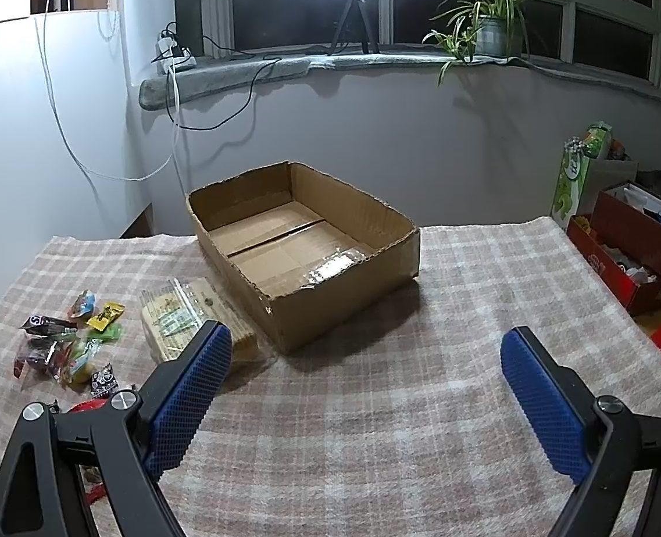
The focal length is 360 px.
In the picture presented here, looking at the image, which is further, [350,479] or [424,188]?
[424,188]

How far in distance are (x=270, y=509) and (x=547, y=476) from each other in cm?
18.2

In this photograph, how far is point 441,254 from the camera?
403 millimetres

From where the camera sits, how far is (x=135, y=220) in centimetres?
86.2

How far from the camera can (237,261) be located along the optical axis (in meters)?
0.41

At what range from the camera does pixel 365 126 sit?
0.76 meters

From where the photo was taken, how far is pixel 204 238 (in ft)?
1.23

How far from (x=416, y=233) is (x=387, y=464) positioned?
0.21 meters

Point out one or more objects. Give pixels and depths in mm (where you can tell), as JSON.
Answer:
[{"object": "red box", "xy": [646, 251], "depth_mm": 556}, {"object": "potted plant", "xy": [495, 25], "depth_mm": 589}, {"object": "green carton", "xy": [579, 176], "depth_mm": 719}, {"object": "candies", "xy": [62, 347]}]

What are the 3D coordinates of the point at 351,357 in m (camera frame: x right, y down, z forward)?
(0.017, 0.075, 0.298)

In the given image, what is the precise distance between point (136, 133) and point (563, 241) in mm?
938

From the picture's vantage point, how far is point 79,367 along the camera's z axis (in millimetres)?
257

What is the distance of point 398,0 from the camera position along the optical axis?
116.7cm

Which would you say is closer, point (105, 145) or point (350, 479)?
point (350, 479)

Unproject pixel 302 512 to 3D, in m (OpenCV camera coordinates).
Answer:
(-0.022, 0.155, 0.188)

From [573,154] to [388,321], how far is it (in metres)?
0.77

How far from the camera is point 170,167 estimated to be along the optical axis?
2.732 feet
